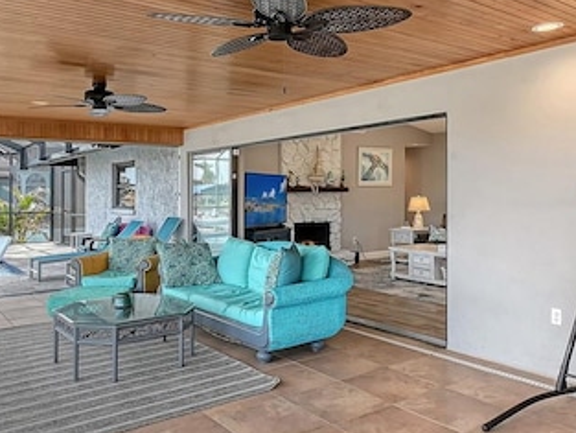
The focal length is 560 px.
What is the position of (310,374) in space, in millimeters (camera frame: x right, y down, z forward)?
(155, 1144, 4101)

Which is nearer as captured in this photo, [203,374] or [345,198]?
[203,374]

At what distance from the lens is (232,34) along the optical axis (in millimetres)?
3684

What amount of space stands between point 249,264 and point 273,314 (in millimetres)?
1000

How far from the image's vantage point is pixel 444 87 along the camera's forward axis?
4.71 m

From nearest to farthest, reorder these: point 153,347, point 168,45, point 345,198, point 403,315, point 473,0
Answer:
point 473,0 < point 168,45 < point 153,347 < point 403,315 < point 345,198

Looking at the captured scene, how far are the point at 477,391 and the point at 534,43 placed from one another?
8.06 ft

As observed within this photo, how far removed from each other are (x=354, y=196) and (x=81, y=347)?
22.0 ft

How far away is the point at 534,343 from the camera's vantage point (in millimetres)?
4132

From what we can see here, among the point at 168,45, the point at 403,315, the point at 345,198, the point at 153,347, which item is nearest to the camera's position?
the point at 168,45

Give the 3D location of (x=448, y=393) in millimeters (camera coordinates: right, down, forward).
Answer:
(1051, 1158, 3756)

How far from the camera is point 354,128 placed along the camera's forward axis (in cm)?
558

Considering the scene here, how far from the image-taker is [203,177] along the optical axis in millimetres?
8762

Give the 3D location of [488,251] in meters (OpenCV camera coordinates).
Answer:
(1.55, 0.26, 4.39)

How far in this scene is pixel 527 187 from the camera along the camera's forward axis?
4.12 m

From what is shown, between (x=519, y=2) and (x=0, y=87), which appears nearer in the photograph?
(x=519, y=2)

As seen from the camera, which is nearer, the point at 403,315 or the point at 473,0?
the point at 473,0

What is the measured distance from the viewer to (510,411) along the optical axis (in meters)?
3.22

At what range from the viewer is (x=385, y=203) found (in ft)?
36.0

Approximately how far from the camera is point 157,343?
15.8 feet

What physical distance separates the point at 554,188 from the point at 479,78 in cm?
107

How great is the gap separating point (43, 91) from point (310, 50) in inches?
146

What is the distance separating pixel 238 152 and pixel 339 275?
170 inches
